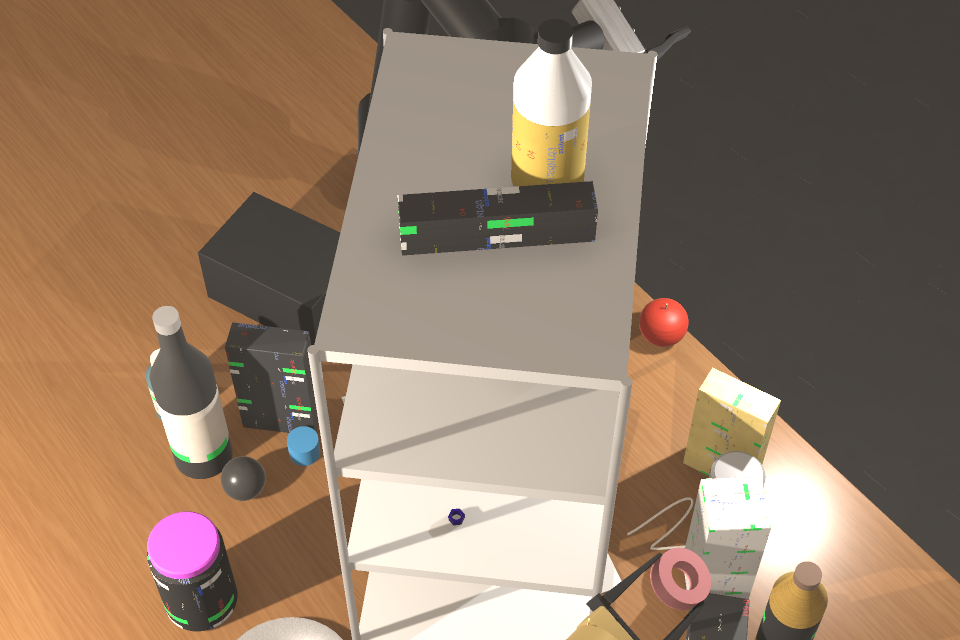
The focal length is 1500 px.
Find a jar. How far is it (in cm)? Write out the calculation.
Pixel: (192, 571)
Opposite edges: (155, 581), (228, 561)
Span in the image = √((228 − 155)² + (581 − 561)²) = 76 px
Actual span ≈ 8.6 cm
Depth = focal length × actual span / span in the image = 1500 × 8.6 / 76 = 169.7 cm
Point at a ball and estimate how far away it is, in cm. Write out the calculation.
Pixel: (243, 478)
Opposite edges: (221, 478), (265, 478)
Span in the image = 265 − 221 = 44 px
Actual span ≈ 5.5 cm
Depth = focal length × actual span / span in the image = 1500 × 5.5 / 44 = 187.5 cm
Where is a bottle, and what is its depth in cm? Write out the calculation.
Pixel: (188, 401)
Opposite edges: (156, 399), (216, 384)
Span in the image = √((216 − 156)² + (399 − 384)²) = 62 px
Actual span ≈ 7.4 cm
Depth = focal length × actual span / span in the image = 1500 × 7.4 / 62 = 179.0 cm
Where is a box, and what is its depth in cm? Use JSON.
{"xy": [272, 377], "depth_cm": 188.7}
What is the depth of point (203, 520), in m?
1.741
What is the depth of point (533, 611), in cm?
181.8
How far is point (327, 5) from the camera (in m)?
2.492
